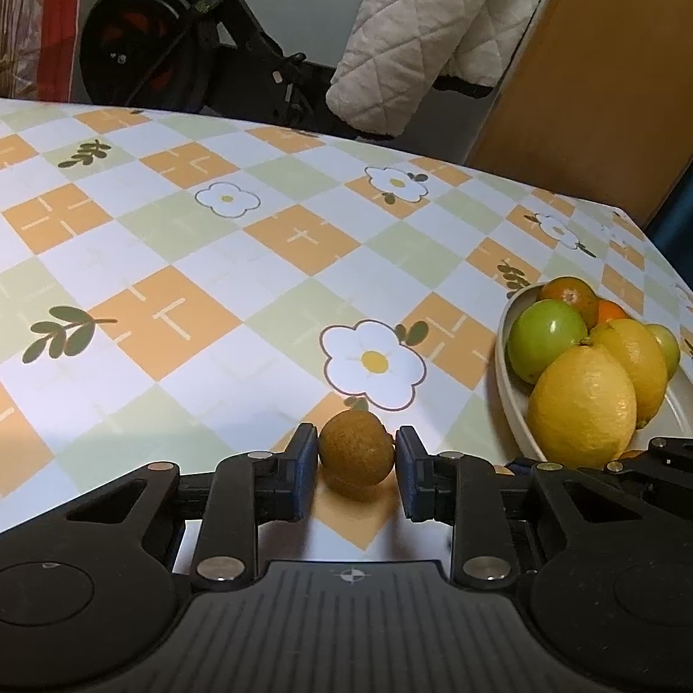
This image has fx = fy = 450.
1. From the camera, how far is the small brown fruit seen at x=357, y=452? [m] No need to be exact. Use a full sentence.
The range from the camera to the small brown fruit seen at x=357, y=452 is 0.14 metres.
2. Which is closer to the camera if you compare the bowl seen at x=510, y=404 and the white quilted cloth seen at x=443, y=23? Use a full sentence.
Between the bowl seen at x=510, y=404 and the white quilted cloth seen at x=443, y=23, the one more in the foreground is the bowl.
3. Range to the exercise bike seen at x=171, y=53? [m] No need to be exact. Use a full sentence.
From the lens, the exercise bike seen at x=171, y=53 is about 0.90 metres away.
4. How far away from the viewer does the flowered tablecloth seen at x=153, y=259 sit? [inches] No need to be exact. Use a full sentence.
The flowered tablecloth seen at x=153, y=259 lies at roughly 9 inches from the camera.
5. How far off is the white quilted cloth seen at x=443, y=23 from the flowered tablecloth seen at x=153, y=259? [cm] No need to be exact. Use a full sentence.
The direct distance between the flowered tablecloth seen at x=153, y=259 and the white quilted cloth seen at x=443, y=23 works out to 64 centimetres.
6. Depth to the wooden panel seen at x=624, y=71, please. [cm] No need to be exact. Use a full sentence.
From where the picture was taken, the wooden panel seen at x=624, y=71 is about 47 centimetres away.
